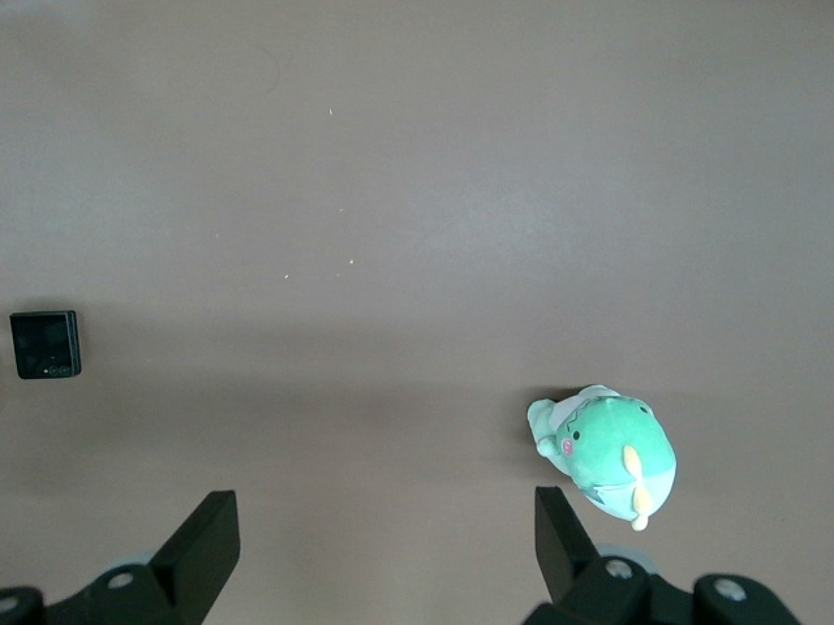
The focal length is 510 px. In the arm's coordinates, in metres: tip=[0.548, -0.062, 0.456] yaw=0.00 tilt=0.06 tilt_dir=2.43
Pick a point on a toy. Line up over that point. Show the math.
Toy: pixel (601, 436)
Where the gripper would land: (423, 333)
Offset right in the image ≈ 0.163 m
Offset up in the image ≈ -0.075 m
Image right, in the arm's axes = (cos(yaw), sin(yaw)) = (cos(0.00), sin(0.00)) = (1.000, 0.000)
Image up, in the arm's axes = (-sin(yaw), cos(yaw)) = (0.000, 1.000)
Move = offset right × image right + offset up × image up = 0.163 × (1.000, 0.000) + (-0.075) × (0.000, 1.000) = (0.163, -0.075) m
Target = tip + move = (0.548, -0.062) + (0.163, -0.075) = (0.711, -0.137) m
Length of the move = √(0.163² + (-0.075)²) = 0.179 m
Lined up to begin with (within 0.02 m)? 0.179 ≥ 0.02, so no
